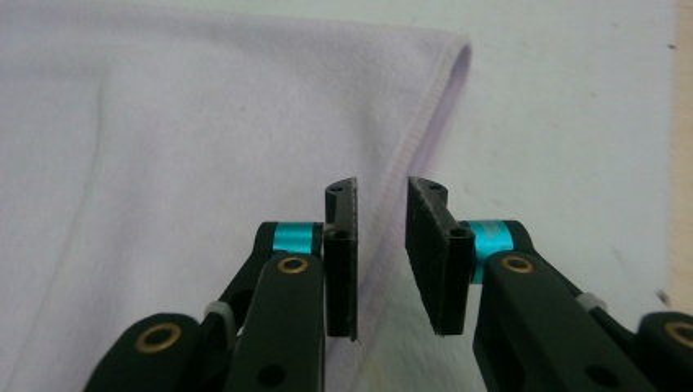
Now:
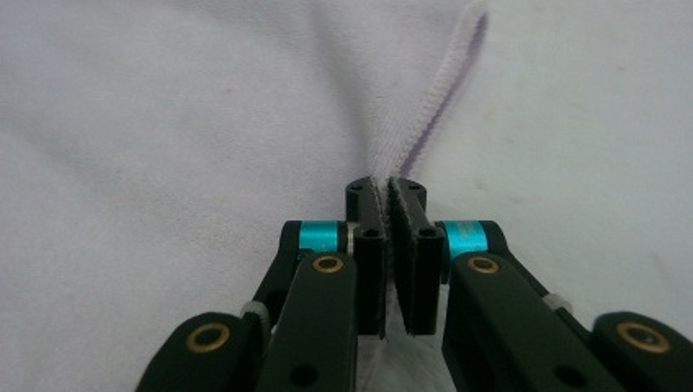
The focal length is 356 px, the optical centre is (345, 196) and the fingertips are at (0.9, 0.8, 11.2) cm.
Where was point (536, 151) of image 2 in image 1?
[518, 162]
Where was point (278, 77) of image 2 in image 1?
[284, 99]
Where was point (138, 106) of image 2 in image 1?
[168, 121]
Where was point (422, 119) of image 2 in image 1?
[416, 136]
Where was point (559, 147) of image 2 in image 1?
[538, 160]
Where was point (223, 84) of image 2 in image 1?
[238, 103]
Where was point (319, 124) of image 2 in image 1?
[312, 139]
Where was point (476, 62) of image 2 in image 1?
[464, 88]
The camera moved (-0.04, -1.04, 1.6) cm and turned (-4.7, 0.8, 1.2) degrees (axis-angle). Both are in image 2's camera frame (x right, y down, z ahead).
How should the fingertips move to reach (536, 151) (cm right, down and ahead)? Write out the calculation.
In image 1: (518, 162)
Lens distortion: small
With the camera's turn undone = (518, 162) rotated by (4.7, -0.8, -1.2) degrees = (513, 129)
Shift in x = 513 - 536 = -23 px
Pixels from centre = 513 - 345 = 168 px
Depth = (focal length * move right - pixels from centre * move ahead) / shift = (356 * (-0.04) - 168 * 1.6) / (-23) = (-14.24 - 268.8) / (-23) = -283.04 / (-23) = 12.3 cm
Right of the camera = (x - centre x) * depth / focal length = (536 - 345) * 12.3 / 356 = 6.6 cm
Down from the camera = (y - centre y) * depth / focal length = (151 - 196) * 12.3 / 356 = -1.6 cm
From the fingertips = (right, down, depth) - fingertips = (6.6, -1.6, 12.3) - (0.9, 0.8, 11.2) = (5.7, -2.4, 1.1) cm
Between the fingers? no
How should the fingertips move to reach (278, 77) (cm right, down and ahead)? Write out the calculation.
In image 1: (284, 99)
Lens distortion: small
With the camera's turn undone = (284, 99) rotated by (4.7, -0.8, -1.2) degrees = (275, 68)
Shift in y = 68 - 77 = -9 px, too small to triangulate
Depth by eye: about 15.3 cm
Right of the camera = (x - centre x) * depth / focal length = (278 - 345) * 15.3 / 356 = -2.9 cm
Down from the camera = (y - centre y) * depth / focal length = (77 - 196) * 15.3 / 356 = -5.1 cm
From the fingertips = (right, down, depth) - fingertips = (-2.9, -5.1, 15.3) - (0.9, 0.8, 11.2) = (-3.8, -5.9, 4.1) cm
Between the fingers? no
